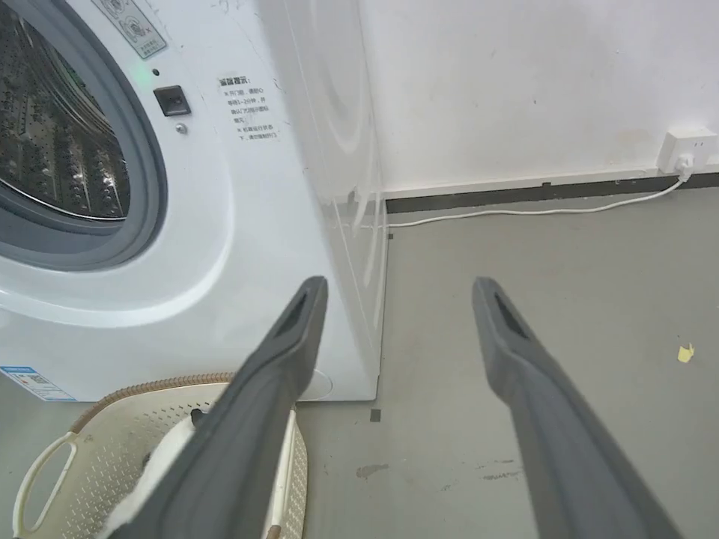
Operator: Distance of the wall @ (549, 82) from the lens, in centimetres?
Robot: Roughly 70.4 cm.
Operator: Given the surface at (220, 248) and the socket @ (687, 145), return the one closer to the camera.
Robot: Should be the surface at (220, 248).
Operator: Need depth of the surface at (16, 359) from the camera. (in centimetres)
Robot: It's 58.1 cm away.
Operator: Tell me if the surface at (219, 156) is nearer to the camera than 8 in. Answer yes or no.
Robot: no
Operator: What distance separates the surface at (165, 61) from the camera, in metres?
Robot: Maybe 0.278 m.
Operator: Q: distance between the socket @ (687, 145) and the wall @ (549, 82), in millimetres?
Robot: ~349 mm
